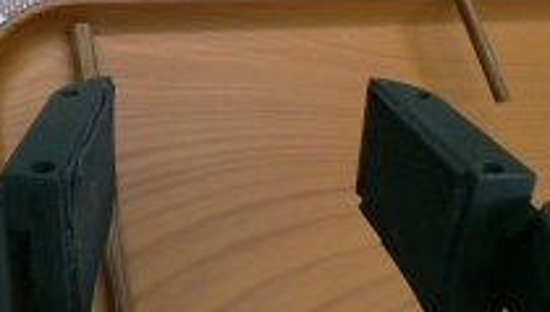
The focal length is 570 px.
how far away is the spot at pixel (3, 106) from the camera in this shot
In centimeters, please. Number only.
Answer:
14.7
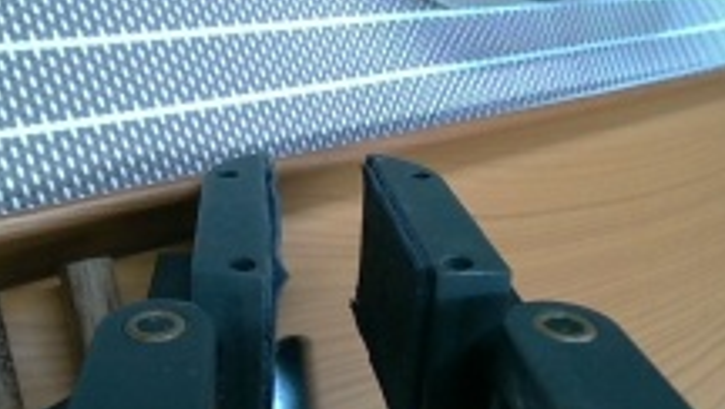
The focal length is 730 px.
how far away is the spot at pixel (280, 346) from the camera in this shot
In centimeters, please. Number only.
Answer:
10.3
